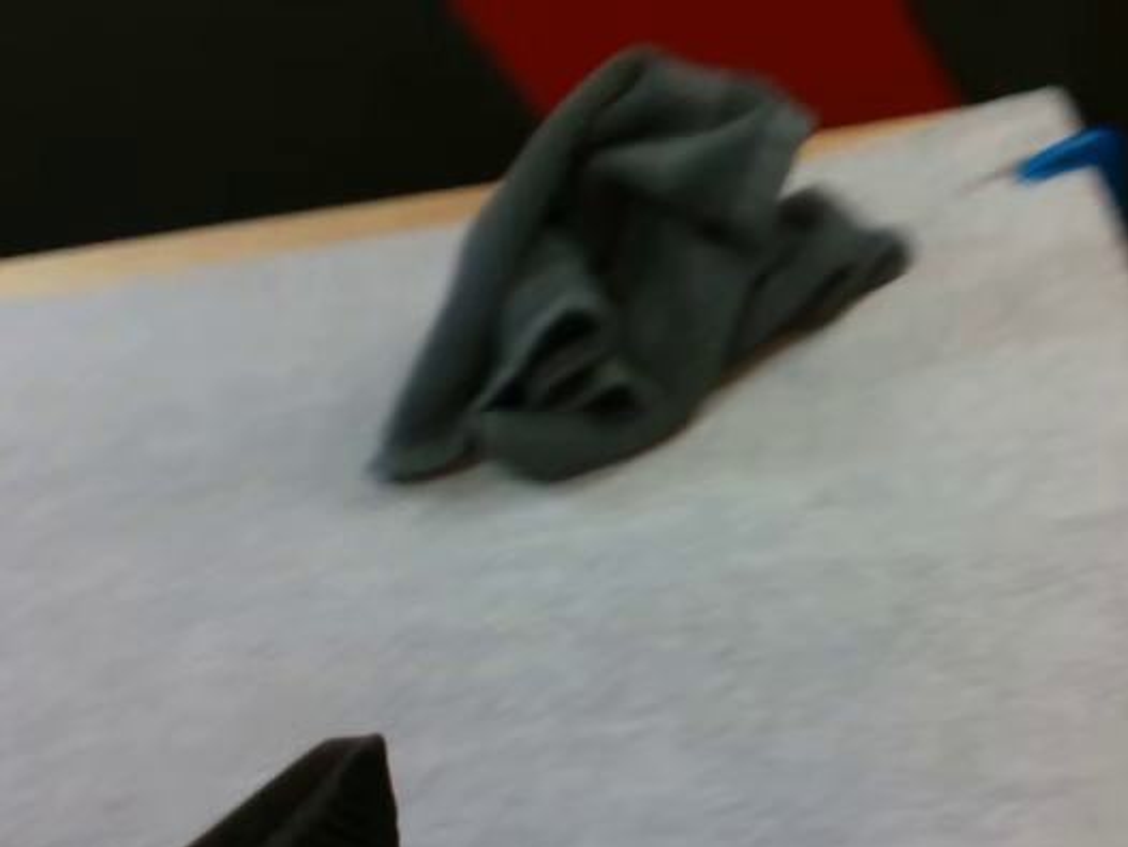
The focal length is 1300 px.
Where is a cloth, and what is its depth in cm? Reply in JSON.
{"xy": [635, 258], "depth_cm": 57.5}
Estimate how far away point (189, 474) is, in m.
0.62
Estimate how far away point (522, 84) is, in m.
0.92
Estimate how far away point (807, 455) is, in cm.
54.9
